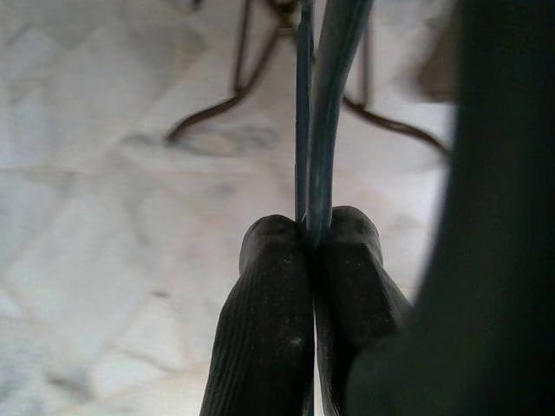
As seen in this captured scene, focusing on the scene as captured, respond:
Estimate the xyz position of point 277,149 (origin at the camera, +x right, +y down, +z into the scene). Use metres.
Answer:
(0.003, -0.137, 0.813)

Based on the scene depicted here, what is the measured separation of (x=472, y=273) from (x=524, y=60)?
0.138 ft

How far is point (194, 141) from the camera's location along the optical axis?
834 mm

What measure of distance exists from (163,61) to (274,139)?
36.7 cm

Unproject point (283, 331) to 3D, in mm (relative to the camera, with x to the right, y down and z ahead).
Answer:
(1, 21, 58)

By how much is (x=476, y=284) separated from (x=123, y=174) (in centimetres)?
86.6

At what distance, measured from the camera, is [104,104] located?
883 mm

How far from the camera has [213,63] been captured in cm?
87.9

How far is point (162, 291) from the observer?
740 millimetres

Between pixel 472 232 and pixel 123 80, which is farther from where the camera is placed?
pixel 123 80

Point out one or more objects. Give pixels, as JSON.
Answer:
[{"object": "hanger", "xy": [316, 103]}]

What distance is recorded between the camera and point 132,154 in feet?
2.75

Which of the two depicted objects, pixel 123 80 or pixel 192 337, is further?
pixel 123 80

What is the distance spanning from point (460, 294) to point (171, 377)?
2.351 ft

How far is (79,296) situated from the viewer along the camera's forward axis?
0.77m

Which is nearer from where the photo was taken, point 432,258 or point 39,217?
point 432,258

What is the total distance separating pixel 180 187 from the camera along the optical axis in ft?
2.66

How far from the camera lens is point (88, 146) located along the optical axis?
33.75 inches
